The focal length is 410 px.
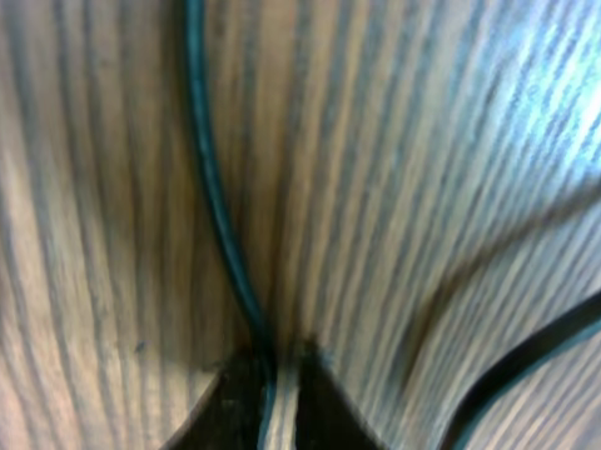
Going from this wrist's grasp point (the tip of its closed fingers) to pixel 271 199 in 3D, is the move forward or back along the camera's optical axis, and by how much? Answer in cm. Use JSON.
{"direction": "back", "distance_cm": 2.1}

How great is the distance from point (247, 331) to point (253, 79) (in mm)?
55

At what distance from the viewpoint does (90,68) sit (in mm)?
63

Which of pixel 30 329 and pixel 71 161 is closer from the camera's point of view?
pixel 71 161

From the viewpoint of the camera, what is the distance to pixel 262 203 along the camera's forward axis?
75mm

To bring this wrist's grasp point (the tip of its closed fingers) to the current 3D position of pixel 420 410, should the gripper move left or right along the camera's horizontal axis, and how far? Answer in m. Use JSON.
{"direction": "right", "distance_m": 0.034}

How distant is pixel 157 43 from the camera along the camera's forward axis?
0.200ft

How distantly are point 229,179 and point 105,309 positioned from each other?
1.77 inches

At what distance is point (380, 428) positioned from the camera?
0.108 metres

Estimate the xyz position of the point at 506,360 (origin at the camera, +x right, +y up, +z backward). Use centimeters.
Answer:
(4.6, -3.0, -9.2)

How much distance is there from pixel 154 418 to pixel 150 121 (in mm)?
84

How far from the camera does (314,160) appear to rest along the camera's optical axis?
2.74 inches

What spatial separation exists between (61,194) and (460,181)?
0.073m

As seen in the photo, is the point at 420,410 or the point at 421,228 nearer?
the point at 421,228

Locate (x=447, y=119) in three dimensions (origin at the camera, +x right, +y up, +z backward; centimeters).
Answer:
(2.4, 1.7, -6.6)

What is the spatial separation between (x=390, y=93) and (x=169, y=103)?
35 mm

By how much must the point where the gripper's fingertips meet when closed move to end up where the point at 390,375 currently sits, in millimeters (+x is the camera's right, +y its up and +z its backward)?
(25, -1, -2)

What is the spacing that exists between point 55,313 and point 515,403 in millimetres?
111

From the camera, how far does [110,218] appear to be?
0.254 feet

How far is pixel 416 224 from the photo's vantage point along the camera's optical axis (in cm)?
7.6

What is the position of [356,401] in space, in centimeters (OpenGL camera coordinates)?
(1.4, -4.4, -10.2)

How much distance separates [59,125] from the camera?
0.068 m

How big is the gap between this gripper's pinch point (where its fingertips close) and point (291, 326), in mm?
13

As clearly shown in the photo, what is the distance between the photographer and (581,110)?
0.065 metres

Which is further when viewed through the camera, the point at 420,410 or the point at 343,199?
the point at 420,410
